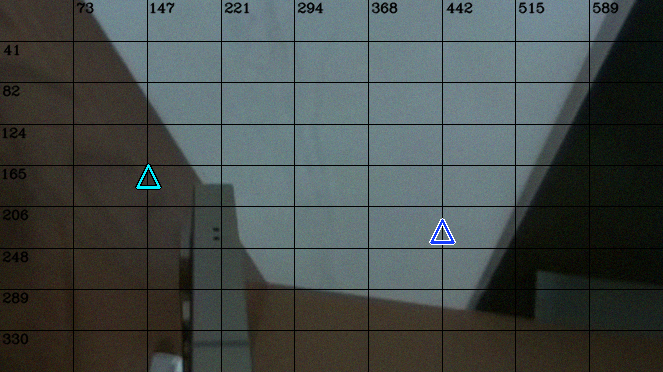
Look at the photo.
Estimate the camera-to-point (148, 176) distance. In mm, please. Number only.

554

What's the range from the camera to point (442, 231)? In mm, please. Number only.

731

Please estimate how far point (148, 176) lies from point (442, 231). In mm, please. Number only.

367

